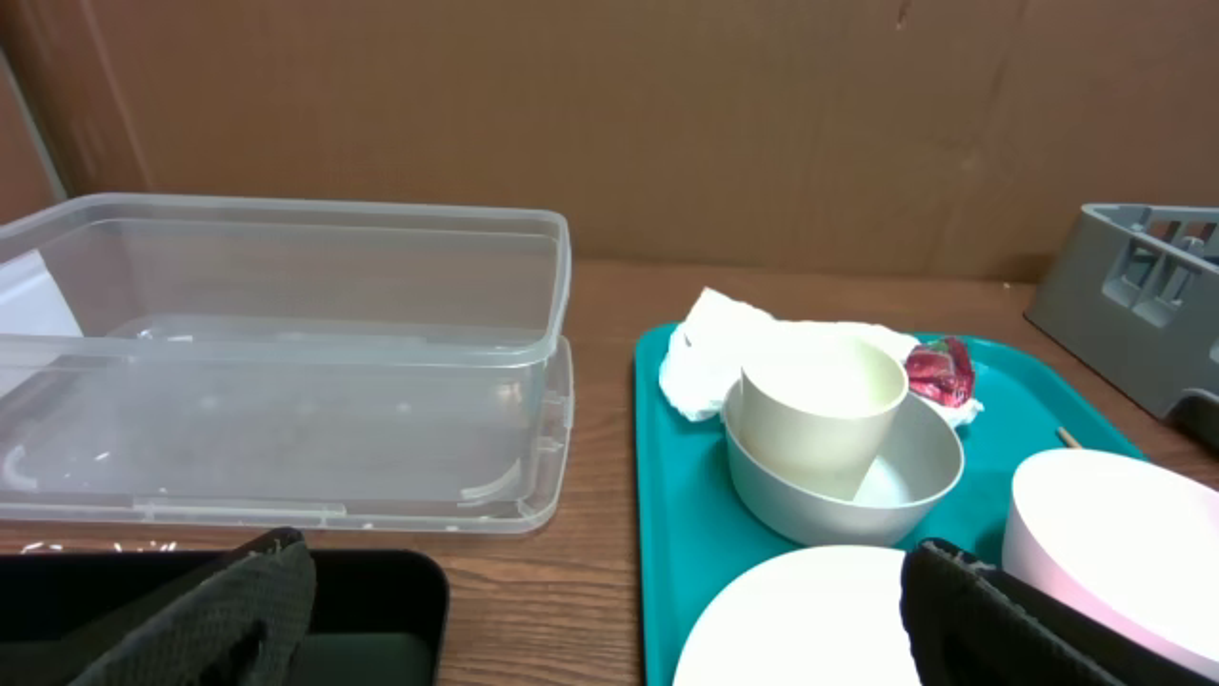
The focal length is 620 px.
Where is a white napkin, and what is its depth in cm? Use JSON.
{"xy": [720, 326], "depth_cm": 44.8}
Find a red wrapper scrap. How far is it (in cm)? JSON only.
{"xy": [938, 364], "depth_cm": 40.3}
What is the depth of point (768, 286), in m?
0.586
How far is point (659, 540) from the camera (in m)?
0.307
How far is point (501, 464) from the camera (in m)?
0.314
